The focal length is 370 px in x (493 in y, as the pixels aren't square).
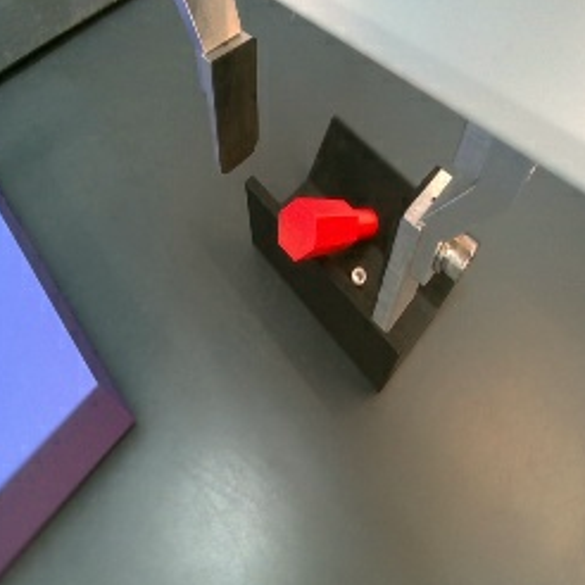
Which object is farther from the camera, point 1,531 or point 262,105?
point 262,105

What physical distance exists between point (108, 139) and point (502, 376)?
33.0 cm

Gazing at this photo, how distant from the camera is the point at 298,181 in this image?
0.295m

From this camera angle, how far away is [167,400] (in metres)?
0.228

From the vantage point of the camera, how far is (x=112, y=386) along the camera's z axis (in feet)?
0.714

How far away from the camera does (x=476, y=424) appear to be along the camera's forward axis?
224 mm

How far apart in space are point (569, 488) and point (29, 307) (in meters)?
0.305

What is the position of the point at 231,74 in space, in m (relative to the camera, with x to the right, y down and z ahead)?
(-0.023, -0.062, 0.141)

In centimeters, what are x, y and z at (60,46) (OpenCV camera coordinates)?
(-23.1, -18.4, 36.1)

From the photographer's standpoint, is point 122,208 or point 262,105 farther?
point 262,105

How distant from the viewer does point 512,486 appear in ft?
0.693

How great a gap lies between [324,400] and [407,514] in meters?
0.065

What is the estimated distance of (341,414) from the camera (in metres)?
0.226

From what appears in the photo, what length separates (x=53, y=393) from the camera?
17.4 centimetres

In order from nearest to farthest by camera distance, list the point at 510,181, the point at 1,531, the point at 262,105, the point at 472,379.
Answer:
the point at 510,181 < the point at 1,531 < the point at 472,379 < the point at 262,105

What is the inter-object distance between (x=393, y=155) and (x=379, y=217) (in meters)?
0.069

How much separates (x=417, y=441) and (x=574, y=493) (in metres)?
0.086

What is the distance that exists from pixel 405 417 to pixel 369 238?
9.4cm

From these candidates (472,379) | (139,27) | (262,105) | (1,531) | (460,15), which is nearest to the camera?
(460,15)

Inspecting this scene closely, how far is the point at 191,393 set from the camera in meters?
0.230

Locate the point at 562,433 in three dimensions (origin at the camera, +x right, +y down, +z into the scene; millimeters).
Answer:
(159, 63, 222)

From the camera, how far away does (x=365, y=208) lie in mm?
263

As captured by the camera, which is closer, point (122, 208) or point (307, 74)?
point (122, 208)
